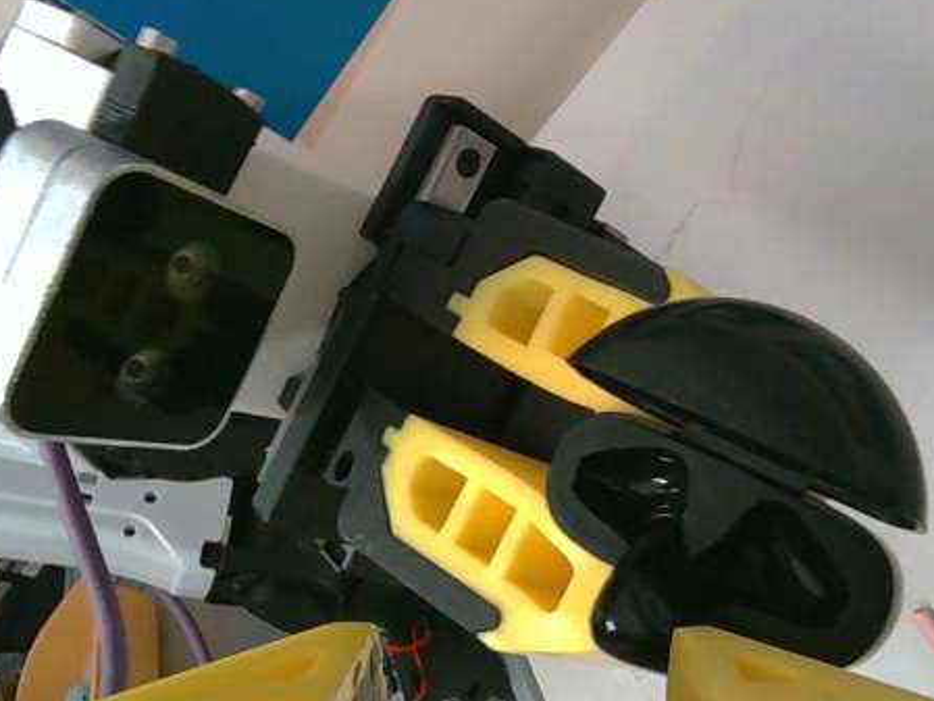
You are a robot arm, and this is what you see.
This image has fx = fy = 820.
**Question:** With the gripper camera view in mind, would the lid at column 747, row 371 be wider than 3 cm?
(A) Yes
(B) No
**Answer:** (B) No

**Question:** Does the lid have to shift right or left so it's in the horizontal middle of the photo?
(A) right
(B) left
**Answer:** (B) left

